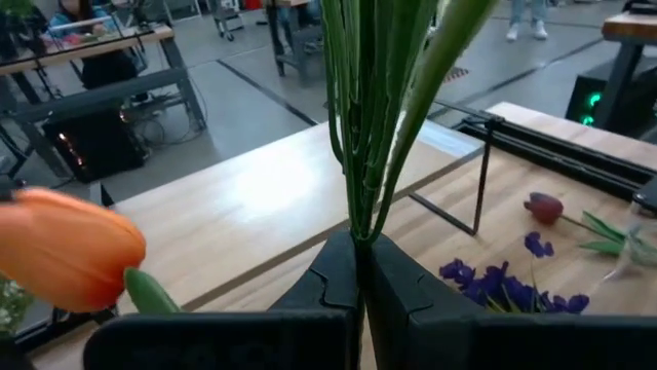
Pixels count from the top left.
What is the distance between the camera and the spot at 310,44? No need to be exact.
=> 354 cm
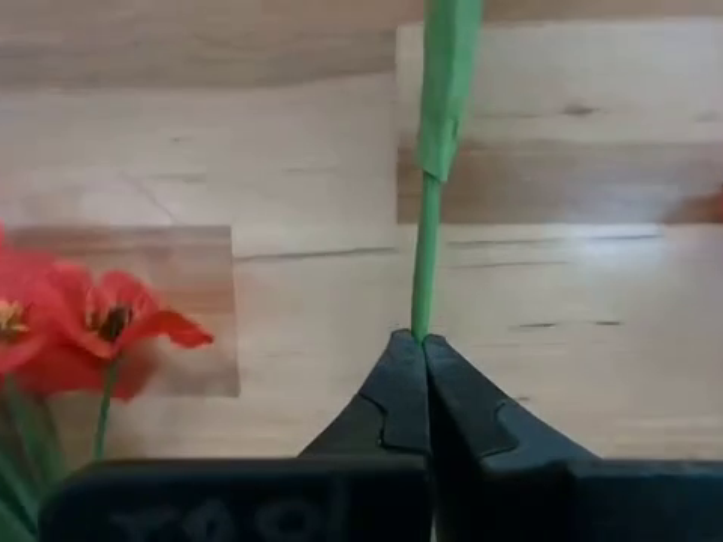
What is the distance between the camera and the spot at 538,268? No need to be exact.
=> 11 cm
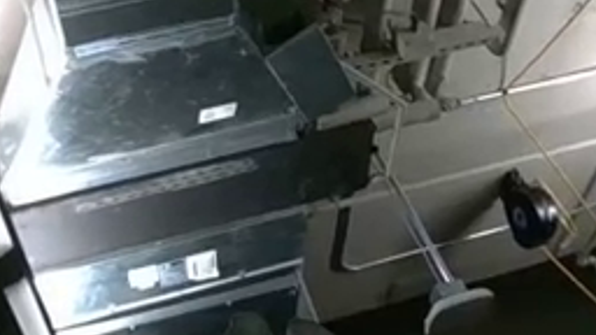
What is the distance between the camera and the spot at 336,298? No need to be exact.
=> 441 cm
